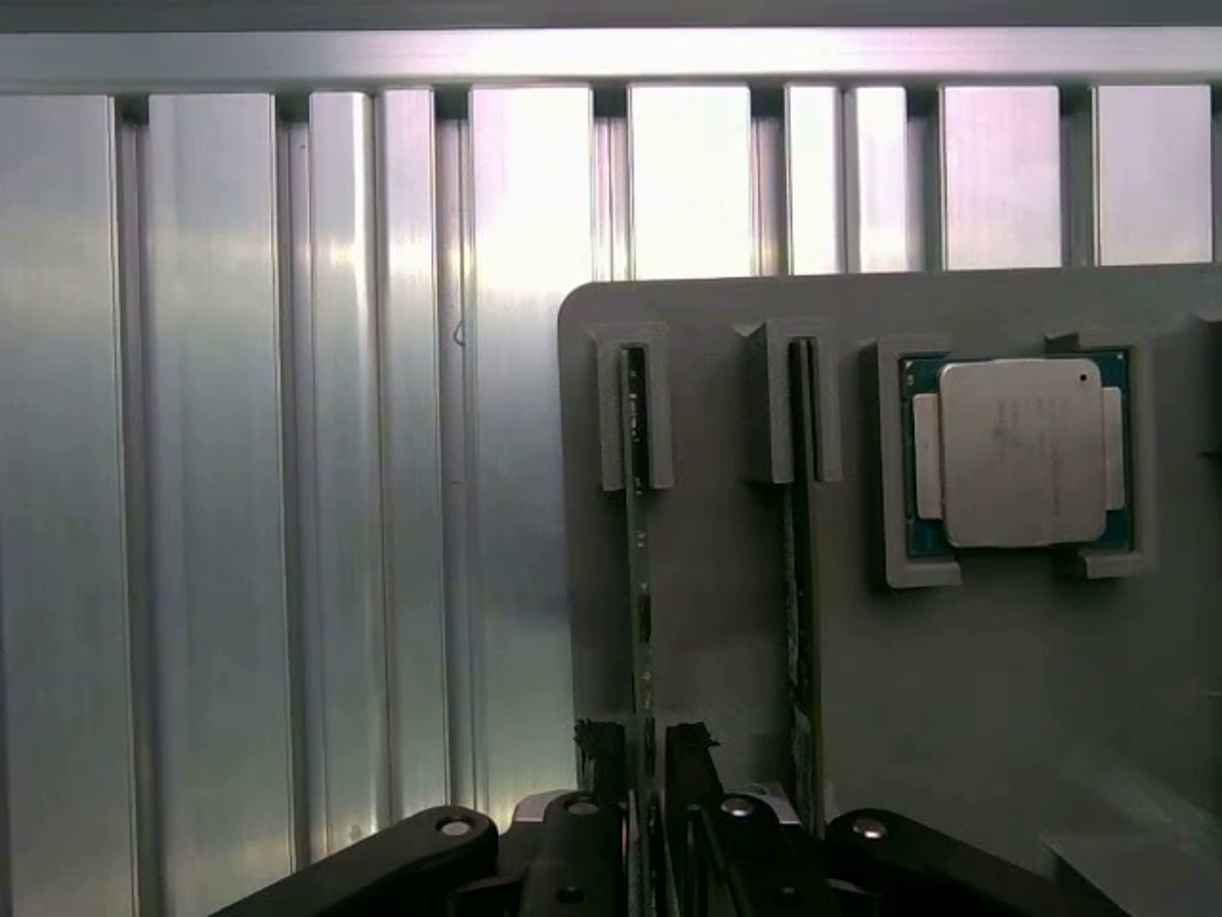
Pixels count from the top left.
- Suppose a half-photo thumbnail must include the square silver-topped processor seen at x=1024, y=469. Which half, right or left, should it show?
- right
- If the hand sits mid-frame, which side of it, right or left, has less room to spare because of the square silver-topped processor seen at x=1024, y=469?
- right
